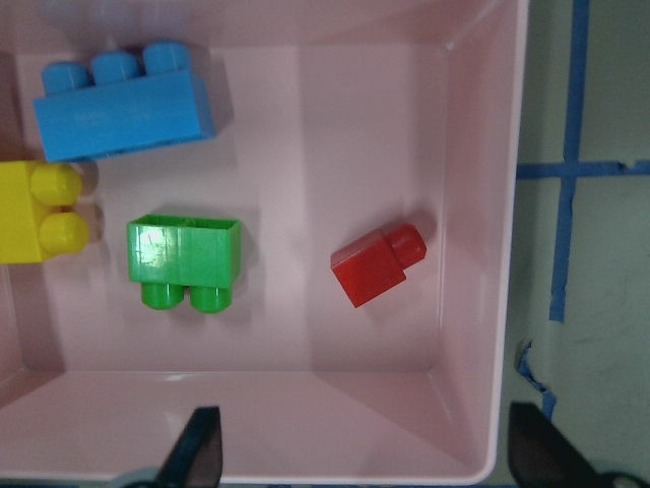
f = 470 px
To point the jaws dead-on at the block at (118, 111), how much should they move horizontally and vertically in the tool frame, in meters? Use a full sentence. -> To line the gripper up with the block at (118, 111) in its own frame, it should move 0.134 meters left and 0.121 meters up.
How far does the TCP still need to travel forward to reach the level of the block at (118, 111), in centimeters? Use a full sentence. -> Only counting the approach direction, the block at (118, 111) is forward of the fingertip plane by 12.8 centimeters.
